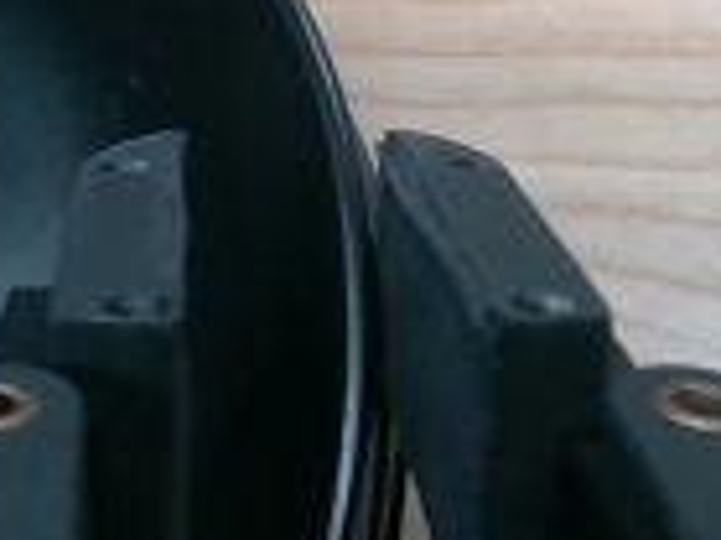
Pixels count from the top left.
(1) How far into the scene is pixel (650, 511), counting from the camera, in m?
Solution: 0.067 m.
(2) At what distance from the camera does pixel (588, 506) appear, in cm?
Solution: 7.3 cm.
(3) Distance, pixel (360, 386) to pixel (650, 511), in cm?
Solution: 3.2 cm.
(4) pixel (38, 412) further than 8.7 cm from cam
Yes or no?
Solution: No.
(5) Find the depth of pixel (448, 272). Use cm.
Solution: 8.2 cm.
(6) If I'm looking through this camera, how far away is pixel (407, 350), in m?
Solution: 0.091 m.
